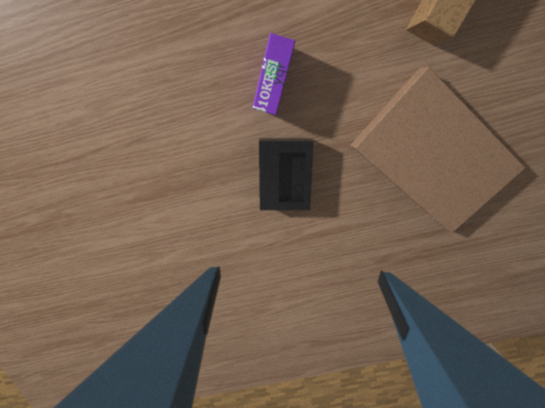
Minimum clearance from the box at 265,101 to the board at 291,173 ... 21 millimetres
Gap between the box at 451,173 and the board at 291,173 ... 35 millimetres
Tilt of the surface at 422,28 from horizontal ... 90 deg
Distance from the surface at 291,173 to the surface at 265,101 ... 67 millimetres
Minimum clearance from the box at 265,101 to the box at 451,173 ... 70 millimetres
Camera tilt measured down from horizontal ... 70 deg
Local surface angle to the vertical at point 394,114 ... 90 deg
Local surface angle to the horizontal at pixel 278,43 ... 0 deg
